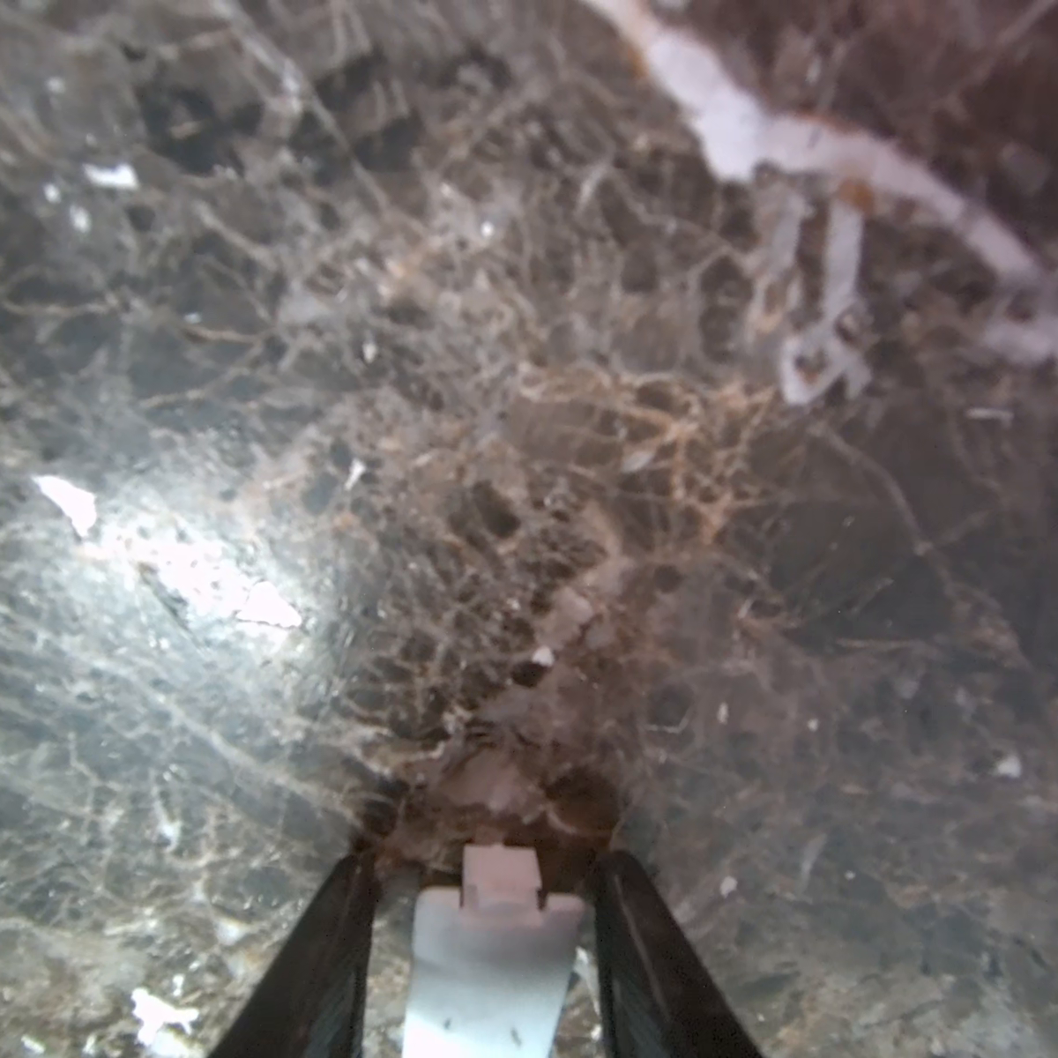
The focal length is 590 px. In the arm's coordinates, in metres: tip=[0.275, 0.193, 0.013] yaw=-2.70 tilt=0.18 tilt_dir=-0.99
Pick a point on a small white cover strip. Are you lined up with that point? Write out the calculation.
Small white cover strip: at (492, 971)
Spot straight below the gripper: (473, 886)
Offset right in the picture ≈ 0.003 m
Offset up in the picture ≈ -0.007 m
Picture right, in the arm's axes = (cos(yaw), sin(yaw)) = (cos(-2.70), sin(-2.70)) = (-0.904, -0.427)
Picture up, in the arm's axes = (-sin(yaw), cos(yaw)) = (0.427, -0.904)
Move = offset right × picture right + offset up × picture up = 0.003 × (-0.904, -0.427) + (-0.007) × (0.427, -0.904) = (-0.006, 0.005) m
Target = tip + move = (0.275, 0.193) + (-0.006, 0.005) = (0.269, 0.198) m
Length of the move = √((-0.006)² + 0.005²) = 0.008 m
Lined up (within 0.02 m)? 0.008 < 0.02, so yes
